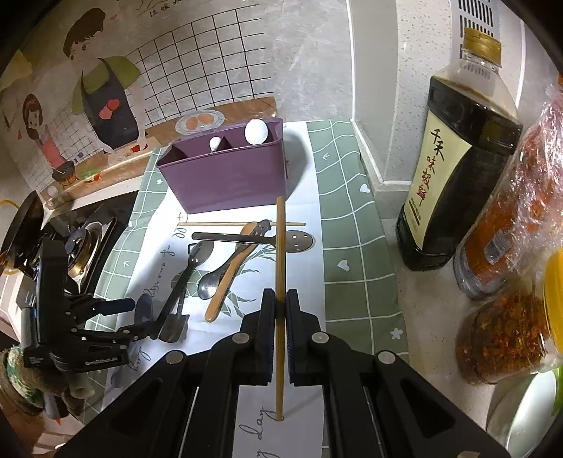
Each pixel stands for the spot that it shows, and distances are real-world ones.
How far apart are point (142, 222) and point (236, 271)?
23.1 centimetres

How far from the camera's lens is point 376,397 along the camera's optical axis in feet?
0.165

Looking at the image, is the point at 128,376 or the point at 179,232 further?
the point at 179,232

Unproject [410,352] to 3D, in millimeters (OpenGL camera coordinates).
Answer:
(138, -120, -178)

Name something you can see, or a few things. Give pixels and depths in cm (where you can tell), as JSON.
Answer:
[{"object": "wooden chopstick", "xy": [280, 253]}, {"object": "tiled wall", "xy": [210, 63], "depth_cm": 27.9}, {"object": "dark sauce bottle", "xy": [457, 169], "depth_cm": 11.9}]

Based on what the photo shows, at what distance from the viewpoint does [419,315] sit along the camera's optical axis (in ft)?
0.653

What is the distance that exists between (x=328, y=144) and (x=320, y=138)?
0.029 m

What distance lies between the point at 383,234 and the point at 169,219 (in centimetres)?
33.8

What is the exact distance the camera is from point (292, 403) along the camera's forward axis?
0.553ft

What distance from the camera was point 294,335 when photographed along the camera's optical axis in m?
0.076

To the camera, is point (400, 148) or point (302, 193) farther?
point (302, 193)

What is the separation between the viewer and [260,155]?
0.258 metres

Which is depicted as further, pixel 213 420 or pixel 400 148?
pixel 400 148

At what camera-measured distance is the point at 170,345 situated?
0.715 ft

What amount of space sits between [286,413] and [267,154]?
293 millimetres

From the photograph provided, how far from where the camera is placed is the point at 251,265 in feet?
0.895

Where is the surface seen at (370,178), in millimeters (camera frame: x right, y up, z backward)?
(120, 82, -265)

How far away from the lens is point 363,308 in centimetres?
21.6
